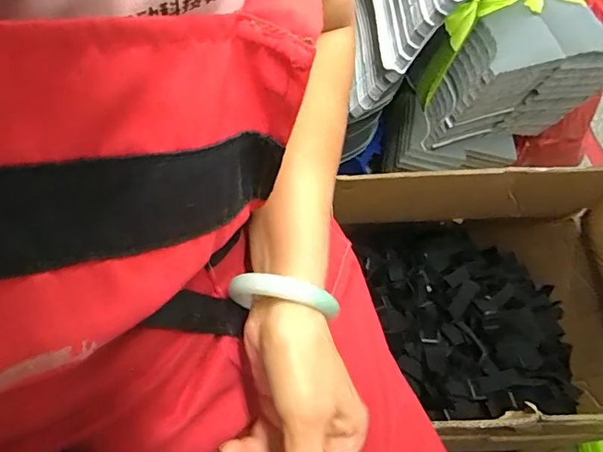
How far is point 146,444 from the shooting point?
293 millimetres

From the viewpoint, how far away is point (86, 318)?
183mm

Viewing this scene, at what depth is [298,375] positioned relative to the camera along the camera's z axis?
25.0 centimetres

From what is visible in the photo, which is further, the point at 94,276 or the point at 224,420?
the point at 224,420

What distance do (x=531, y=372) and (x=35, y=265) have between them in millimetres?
825

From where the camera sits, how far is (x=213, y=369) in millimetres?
314

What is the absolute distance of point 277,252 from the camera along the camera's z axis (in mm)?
293

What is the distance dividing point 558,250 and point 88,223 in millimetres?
937

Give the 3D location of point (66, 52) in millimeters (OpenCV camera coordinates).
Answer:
(-76, -56, 144)

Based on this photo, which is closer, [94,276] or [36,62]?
[36,62]

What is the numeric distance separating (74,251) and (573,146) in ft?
3.438

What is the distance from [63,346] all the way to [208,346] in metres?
0.137

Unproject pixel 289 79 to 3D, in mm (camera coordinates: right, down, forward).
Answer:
(-6, -65, 208)

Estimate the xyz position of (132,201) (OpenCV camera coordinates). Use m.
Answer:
(-0.070, -0.010, 0.188)

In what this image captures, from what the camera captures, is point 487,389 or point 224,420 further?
point 487,389

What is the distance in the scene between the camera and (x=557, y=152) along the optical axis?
1.009 m

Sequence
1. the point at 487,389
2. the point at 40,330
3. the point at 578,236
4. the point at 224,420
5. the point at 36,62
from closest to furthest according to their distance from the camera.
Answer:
the point at 36,62 < the point at 40,330 < the point at 224,420 < the point at 487,389 < the point at 578,236

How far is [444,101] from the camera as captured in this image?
0.850 metres

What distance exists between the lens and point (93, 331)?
0.184 metres

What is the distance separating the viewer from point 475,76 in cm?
75.6

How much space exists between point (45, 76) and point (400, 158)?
79.7 cm

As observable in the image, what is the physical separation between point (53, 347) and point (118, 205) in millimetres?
62

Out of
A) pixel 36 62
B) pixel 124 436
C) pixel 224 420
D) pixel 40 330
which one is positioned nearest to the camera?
pixel 36 62
